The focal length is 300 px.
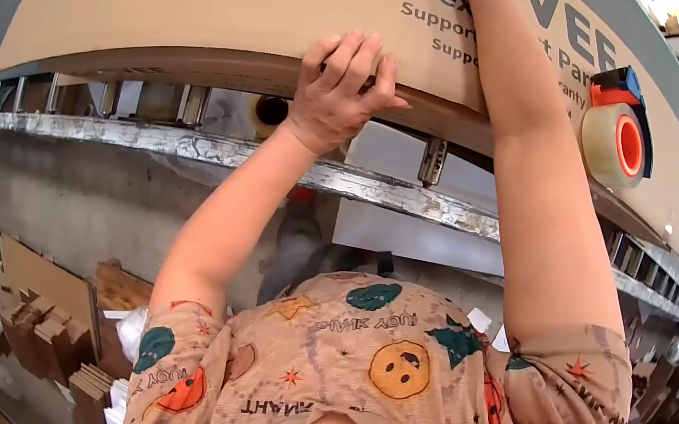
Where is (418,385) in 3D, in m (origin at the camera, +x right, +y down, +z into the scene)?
(0.054, 0.110, 0.163)

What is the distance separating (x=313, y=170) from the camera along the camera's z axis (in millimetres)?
452

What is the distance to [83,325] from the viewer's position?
1.190 m

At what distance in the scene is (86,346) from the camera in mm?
1233

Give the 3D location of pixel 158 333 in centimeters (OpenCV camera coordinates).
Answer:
(-15.7, 10.5, 20.7)

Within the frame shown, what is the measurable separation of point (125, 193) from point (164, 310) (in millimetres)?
1407

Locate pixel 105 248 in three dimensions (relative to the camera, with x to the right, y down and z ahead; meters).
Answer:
(-1.308, 0.181, 1.278)

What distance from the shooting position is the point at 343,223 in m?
1.075

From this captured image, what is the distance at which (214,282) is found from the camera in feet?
0.904

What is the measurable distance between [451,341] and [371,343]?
0.060 m

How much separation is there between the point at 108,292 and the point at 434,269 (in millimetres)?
1710

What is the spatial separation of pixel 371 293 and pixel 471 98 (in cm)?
21.6

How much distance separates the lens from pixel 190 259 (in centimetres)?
26.6

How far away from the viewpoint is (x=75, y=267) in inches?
49.53

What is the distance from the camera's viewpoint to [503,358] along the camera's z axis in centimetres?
15.2

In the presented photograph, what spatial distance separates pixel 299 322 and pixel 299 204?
3.301 feet

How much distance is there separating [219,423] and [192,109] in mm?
447

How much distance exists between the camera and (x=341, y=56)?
0.234 m
